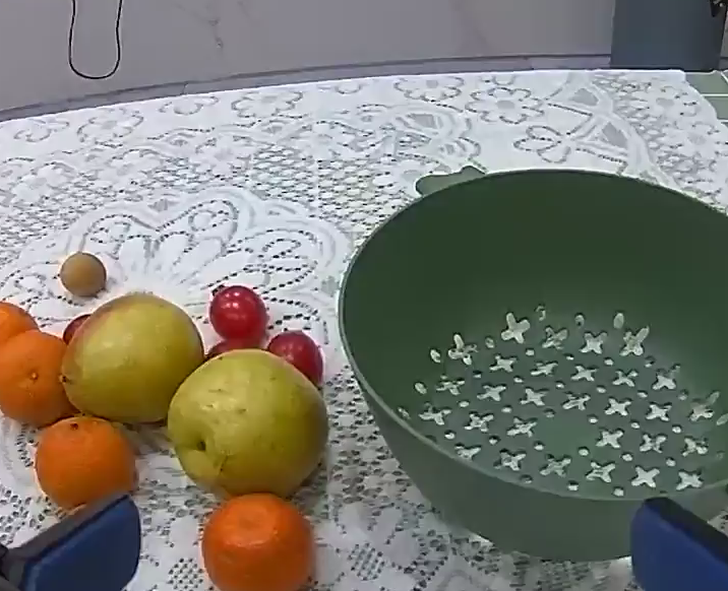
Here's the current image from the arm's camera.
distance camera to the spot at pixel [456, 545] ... 301 millimeters
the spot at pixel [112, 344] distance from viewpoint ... 331 millimeters
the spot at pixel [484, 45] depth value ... 1677 millimeters
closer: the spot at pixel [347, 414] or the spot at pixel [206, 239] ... the spot at pixel [347, 414]
